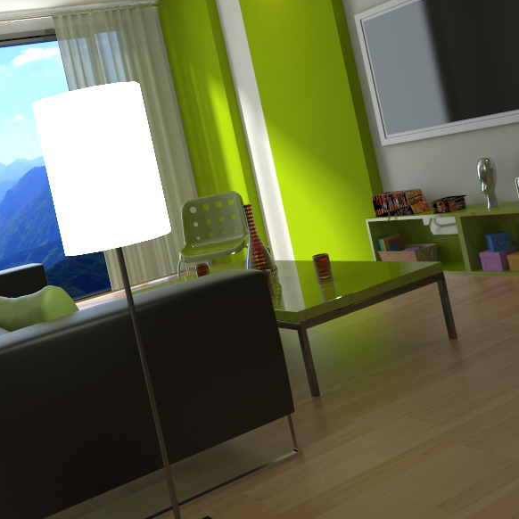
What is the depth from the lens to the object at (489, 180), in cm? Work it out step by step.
Edges: (484, 158), (492, 208)
Real size across the view: about 29.9 cm
Apparent size = sqrt((492 - 484)^2 + (208 - 158)^2) = 51 px
Focal length: about 790 px
Depth = focal length * real size / apparent size = 790 * 29.9 / 51 = 463.2 cm
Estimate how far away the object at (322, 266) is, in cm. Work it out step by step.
Edges: (319, 253), (325, 281)
Real size across the view: about 13.5 cm
Apparent size = sqrt((325 - 319)^2 + (281 - 253)^2) = 29 px
Depth = focal length * real size / apparent size = 790 * 13.5 / 29 = 367.8 cm
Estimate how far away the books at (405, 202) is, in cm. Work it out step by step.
Edges: (374, 207), (426, 200)
Real size across the view: about 35.2 cm
Apparent size = sqrt((426 - 374)^2 + (207 - 200)^2) = 52 px
Depth = focal length * real size / apparent size = 790 * 35.2 / 52 = 534.8 cm
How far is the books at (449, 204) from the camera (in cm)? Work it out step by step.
Edges: (432, 206), (465, 202)
Real size across the view: about 21.0 cm
Apparent size = sqrt((465 - 432)^2 + (206 - 202)^2) = 33 px
Depth = focal length * real size / apparent size = 790 * 21.0 / 33 = 502.7 cm
